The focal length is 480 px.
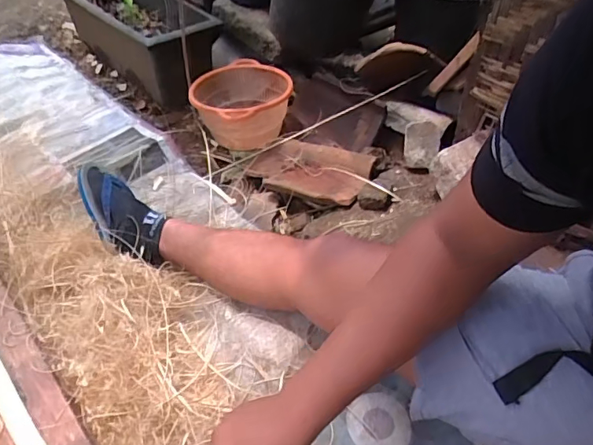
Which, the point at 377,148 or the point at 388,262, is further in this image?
the point at 377,148

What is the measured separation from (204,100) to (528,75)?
3.255 feet

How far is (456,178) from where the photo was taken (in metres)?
0.91

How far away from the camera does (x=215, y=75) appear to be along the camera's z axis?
48.03 inches

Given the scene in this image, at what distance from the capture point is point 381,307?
0.47 metres

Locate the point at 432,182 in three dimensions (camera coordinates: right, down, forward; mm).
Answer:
(287, -84, 1024)

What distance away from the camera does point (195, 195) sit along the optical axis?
3.612 feet

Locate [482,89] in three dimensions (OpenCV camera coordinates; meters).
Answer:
(0.357, -0.256, 0.928)

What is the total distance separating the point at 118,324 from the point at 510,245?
582mm

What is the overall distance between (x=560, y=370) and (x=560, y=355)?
0.01 m

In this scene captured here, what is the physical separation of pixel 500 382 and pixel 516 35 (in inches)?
23.99

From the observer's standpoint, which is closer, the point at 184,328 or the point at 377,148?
the point at 184,328

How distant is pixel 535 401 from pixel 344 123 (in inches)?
32.35

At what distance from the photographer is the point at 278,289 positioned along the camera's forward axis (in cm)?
74.5

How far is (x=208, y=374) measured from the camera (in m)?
0.73

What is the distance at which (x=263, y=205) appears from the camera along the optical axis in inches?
41.16

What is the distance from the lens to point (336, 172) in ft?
3.47

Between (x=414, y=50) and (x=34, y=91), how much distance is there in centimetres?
106.5

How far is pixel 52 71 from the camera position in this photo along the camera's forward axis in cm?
147.6

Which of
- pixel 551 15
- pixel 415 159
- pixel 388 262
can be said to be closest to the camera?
pixel 388 262

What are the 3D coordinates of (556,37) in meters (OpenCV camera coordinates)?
(0.171, -0.122, 0.319)

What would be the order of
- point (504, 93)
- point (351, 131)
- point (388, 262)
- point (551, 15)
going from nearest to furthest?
point (388, 262)
point (551, 15)
point (504, 93)
point (351, 131)

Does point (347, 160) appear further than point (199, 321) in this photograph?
Yes
